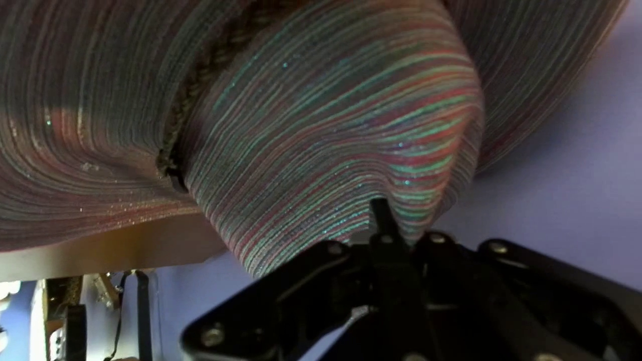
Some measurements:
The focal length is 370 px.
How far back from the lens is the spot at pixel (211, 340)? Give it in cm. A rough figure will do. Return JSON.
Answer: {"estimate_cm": 8}
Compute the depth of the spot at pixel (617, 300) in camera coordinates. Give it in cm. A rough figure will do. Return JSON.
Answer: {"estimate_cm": 9}
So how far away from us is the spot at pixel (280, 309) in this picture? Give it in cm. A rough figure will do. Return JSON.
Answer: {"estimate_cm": 9}
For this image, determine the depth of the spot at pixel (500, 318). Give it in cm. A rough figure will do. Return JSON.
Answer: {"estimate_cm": 8}
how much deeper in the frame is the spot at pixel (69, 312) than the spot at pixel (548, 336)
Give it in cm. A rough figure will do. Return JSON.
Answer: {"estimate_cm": 92}
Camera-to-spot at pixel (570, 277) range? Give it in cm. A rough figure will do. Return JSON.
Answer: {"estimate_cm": 10}
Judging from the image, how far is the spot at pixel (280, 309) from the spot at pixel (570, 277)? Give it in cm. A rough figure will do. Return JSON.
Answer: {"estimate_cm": 8}
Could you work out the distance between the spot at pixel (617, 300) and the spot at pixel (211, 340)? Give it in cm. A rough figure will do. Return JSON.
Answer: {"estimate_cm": 10}
